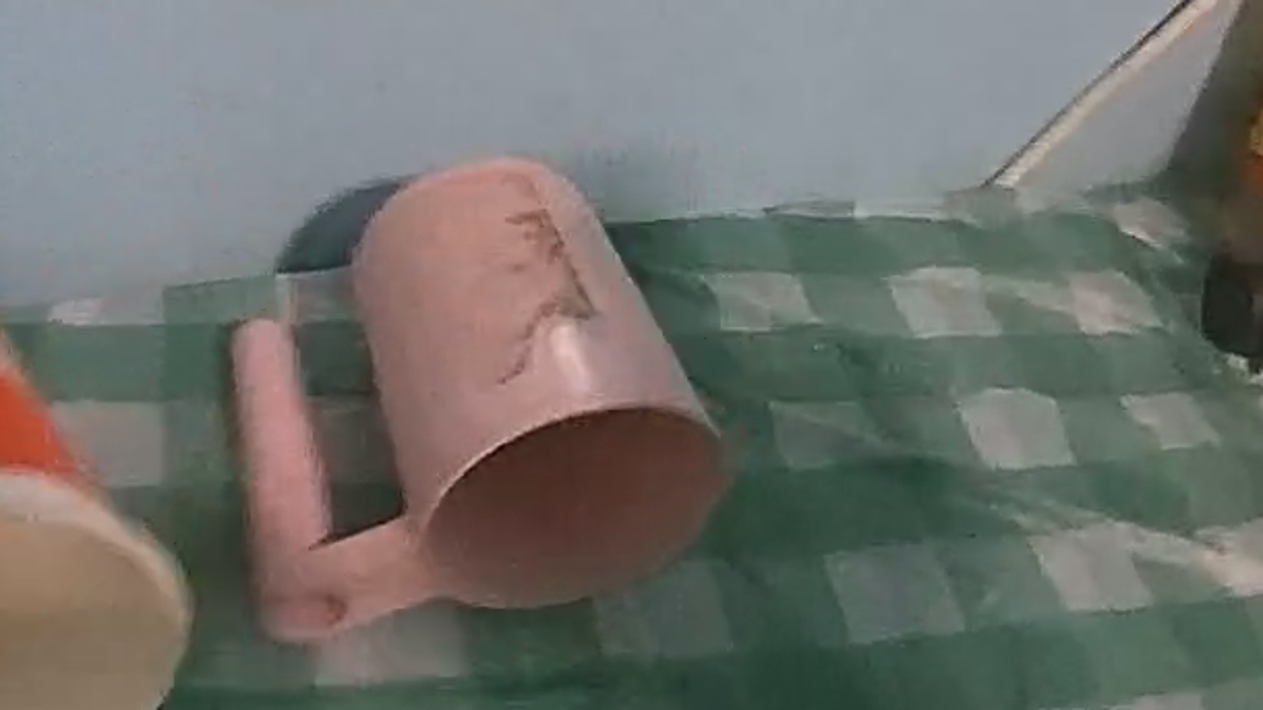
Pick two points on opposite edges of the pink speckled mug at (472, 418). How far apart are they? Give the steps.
True size ≈ 10.9 cm
Endpoints: (434, 175), (502, 606)
Size in pixels = √((502 − 434)² + (606 − 175)²) = 436 px
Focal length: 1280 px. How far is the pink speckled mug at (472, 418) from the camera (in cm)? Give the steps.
Depth = focal length × true size / size in pixels = 1280 × 10.9 / 436 = 32.0 cm
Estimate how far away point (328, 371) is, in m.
0.363
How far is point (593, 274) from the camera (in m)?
0.300
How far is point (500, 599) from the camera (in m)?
0.307
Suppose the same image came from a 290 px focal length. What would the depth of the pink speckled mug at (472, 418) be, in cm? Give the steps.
Depth = focal length × true size / size in pixels = 290 × 10.9 / 436 = 7.2 cm
